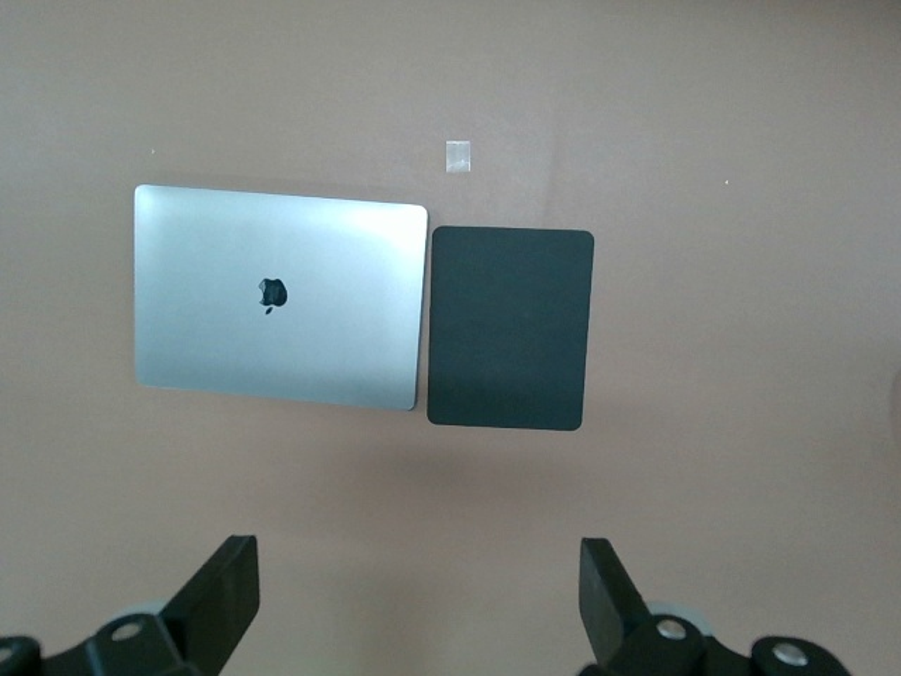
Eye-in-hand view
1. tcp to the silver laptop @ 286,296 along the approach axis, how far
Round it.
roughly 16 in
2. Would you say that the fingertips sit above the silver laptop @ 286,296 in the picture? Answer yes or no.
no
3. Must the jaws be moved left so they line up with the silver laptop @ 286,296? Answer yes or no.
yes
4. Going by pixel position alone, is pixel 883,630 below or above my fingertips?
below
